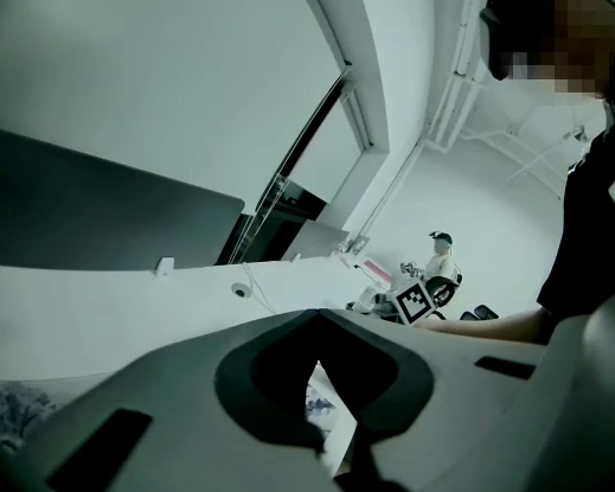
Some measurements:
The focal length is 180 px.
i need the depth for the spot at (414, 199) -> ~2.27 m.
i need the depth for the spot at (404, 237) -> ~2.37 m.
i need the depth for the spot at (388, 147) -> ~1.22 m.
i need the depth for the spot at (415, 232) -> ~2.30 m.
i need the depth for the spot at (473, 231) -> ~1.95 m.
i need the depth for the spot at (252, 304) -> ~0.52 m.
how far away is the spot at (298, 275) from the spot at (415, 232) -> ~2.16 m.
Where along the depth axis is the spot at (298, 275), counting from the camera? -> ~0.85 m.
